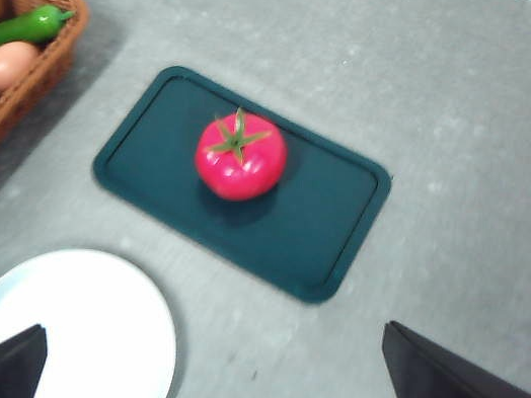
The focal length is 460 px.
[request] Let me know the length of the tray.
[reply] 10.4 inches
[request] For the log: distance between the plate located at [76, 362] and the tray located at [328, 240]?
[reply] 9.9 inches
